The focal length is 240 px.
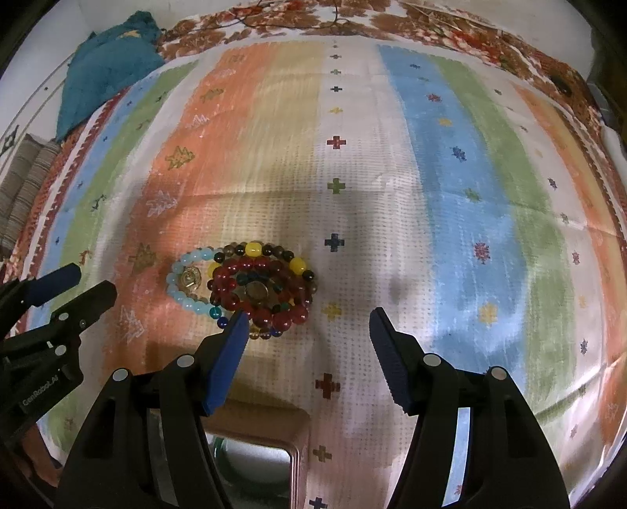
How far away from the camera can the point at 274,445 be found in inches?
3.57

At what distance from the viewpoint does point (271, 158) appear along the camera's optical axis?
0.764ft

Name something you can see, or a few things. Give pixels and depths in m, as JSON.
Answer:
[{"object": "pink-rimmed box", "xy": [299, 424], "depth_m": 0.131}]

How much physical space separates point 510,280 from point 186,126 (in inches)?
16.78

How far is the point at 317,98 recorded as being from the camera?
0.26m

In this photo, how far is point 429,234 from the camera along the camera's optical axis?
0.624 ft

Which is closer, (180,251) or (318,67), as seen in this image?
(180,251)

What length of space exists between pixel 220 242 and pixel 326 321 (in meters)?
0.12

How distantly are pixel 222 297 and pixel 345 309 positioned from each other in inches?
3.60

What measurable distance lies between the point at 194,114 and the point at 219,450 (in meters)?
0.40

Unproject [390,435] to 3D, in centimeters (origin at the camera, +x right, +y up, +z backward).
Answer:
(5.6, -13.2, -13.4)

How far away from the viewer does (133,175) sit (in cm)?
24.5

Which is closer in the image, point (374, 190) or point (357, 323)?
point (357, 323)

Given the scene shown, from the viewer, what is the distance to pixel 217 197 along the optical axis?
0.726 ft

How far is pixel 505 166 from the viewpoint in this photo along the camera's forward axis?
0.701ft

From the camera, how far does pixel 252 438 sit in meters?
0.09

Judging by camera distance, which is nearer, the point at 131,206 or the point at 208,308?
the point at 208,308

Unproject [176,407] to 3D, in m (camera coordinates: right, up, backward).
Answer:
(-0.039, -0.044, -0.051)
